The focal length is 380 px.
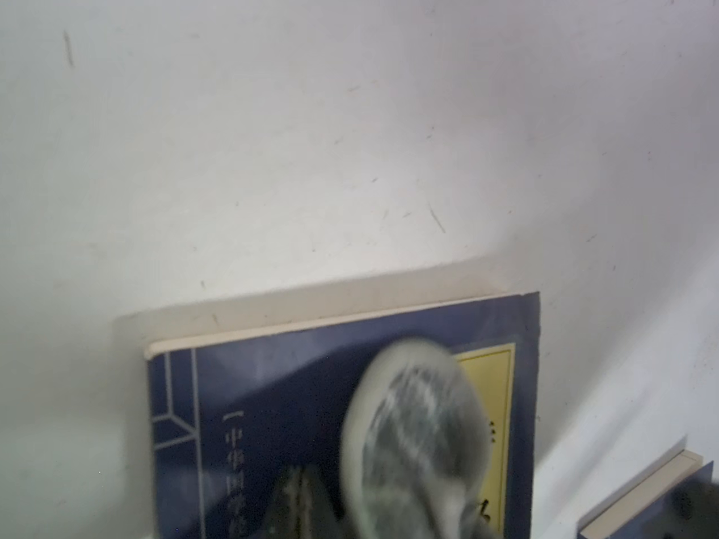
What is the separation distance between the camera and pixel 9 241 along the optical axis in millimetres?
57

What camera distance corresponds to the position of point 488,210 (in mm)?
131

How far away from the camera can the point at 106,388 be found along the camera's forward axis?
0.07 metres

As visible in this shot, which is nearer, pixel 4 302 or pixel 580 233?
pixel 4 302

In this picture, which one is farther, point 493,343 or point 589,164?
point 589,164

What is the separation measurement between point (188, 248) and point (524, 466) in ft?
0.45

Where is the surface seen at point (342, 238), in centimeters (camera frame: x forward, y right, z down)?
(9.8, -0.5, -0.8)

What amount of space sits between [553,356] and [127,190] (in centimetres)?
16.3

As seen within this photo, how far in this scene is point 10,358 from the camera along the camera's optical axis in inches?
2.30

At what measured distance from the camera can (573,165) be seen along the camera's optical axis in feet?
0.52

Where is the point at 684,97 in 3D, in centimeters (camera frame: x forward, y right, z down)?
(21.5, 15.7, -8.0)

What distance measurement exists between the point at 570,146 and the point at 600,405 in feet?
0.38

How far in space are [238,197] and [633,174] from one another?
0.18m

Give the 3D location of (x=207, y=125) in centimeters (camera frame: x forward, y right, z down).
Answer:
(7.4, -3.2, -2.8)

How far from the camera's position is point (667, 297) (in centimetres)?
23.2

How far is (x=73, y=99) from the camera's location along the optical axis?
60mm

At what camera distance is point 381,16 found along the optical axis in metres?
0.10

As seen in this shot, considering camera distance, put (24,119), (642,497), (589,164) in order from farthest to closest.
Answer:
(642,497) → (589,164) → (24,119)

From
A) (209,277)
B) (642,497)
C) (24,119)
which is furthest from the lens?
(642,497)

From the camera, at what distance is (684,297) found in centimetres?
24.6

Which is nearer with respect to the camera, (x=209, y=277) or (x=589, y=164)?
(x=209, y=277)

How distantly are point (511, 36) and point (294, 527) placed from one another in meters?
0.14

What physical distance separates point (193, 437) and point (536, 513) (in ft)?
0.53
